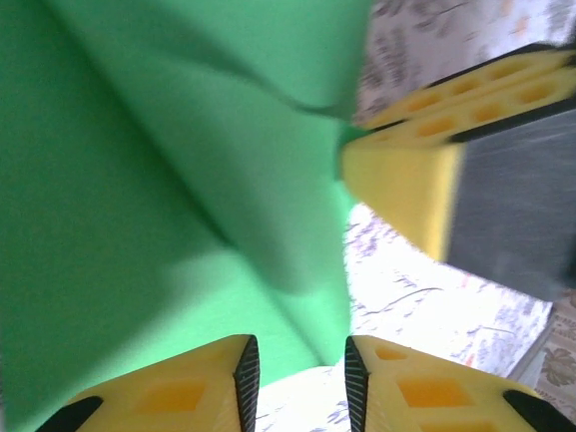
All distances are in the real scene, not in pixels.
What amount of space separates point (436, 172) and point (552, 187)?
2.6 centimetres

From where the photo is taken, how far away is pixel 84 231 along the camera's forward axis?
0.082m

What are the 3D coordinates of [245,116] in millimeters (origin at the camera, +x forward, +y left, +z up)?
(95, 11, 25)

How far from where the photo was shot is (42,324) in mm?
81

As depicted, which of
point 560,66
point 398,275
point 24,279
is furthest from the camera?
point 398,275

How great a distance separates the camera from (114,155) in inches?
3.22

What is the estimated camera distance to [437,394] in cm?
7.1

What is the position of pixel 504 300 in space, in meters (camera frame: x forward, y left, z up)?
(0.345, -0.195, -0.076)

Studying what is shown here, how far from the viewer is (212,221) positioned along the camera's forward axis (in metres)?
0.104

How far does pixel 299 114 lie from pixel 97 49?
52 mm

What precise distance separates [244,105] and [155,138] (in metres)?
0.023

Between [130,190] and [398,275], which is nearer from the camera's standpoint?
[130,190]

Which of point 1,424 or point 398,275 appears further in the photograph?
point 398,275

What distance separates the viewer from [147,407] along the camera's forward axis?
6.5cm

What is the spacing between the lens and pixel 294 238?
0.117m

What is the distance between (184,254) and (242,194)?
2.1cm

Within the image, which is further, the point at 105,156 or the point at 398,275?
the point at 398,275

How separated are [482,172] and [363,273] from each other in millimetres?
84

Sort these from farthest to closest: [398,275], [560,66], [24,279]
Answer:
[398,275] > [560,66] > [24,279]

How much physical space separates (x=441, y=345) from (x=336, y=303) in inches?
5.98

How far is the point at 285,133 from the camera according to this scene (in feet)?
0.341

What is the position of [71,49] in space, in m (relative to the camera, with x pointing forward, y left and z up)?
(0.071, 0.040, 0.031)

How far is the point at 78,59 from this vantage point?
0.238 ft
